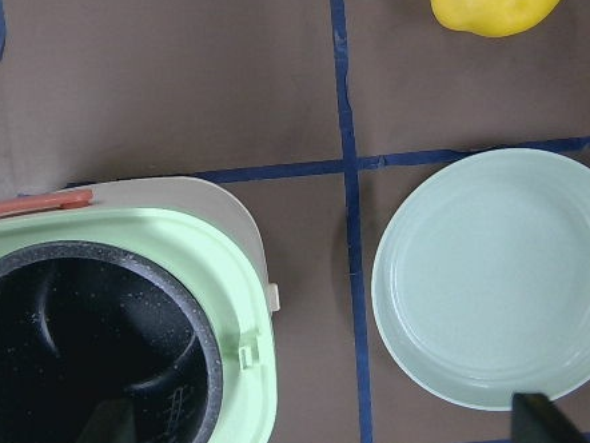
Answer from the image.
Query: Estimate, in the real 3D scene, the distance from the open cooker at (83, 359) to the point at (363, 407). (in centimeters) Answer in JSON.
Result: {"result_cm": 22.0}
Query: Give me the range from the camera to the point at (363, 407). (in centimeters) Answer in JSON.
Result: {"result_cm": 49.3}
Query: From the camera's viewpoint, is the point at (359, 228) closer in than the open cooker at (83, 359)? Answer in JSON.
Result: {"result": false}
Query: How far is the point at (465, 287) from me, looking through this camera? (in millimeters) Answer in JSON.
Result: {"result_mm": 468}
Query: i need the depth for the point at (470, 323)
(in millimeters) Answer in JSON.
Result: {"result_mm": 474}
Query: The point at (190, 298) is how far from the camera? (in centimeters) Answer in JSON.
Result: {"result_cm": 27.6}
